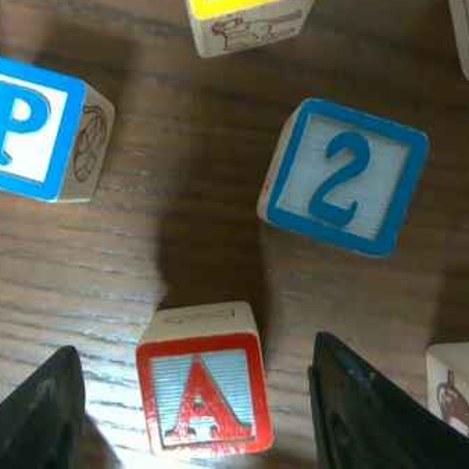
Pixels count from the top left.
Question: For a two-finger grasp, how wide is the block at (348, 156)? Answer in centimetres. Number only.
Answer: 3.1

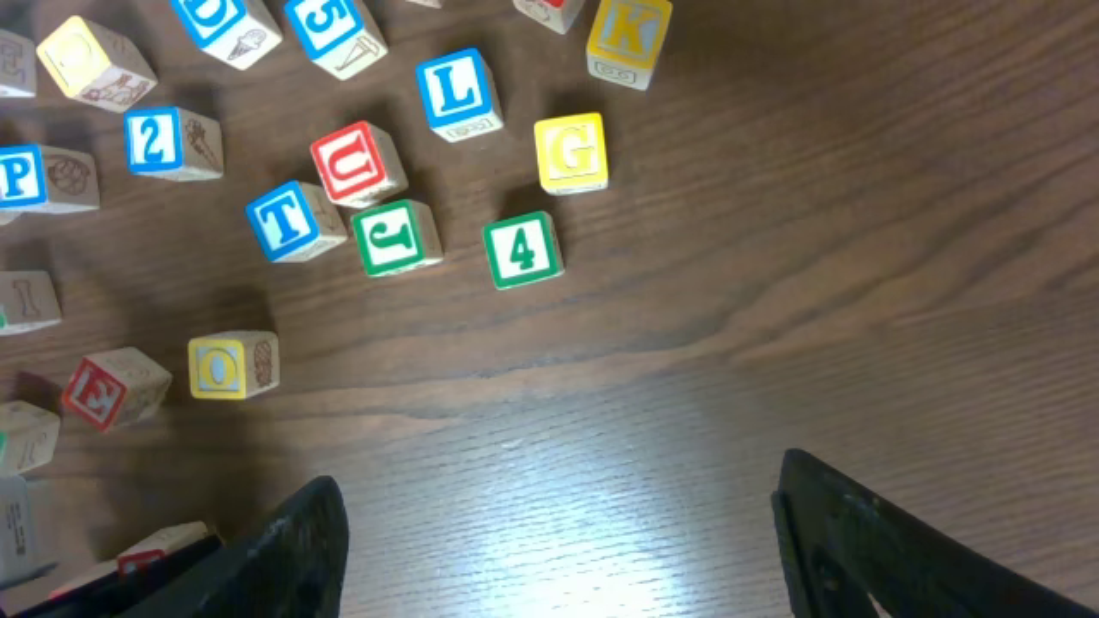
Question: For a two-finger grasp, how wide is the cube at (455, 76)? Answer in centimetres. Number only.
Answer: 3.2

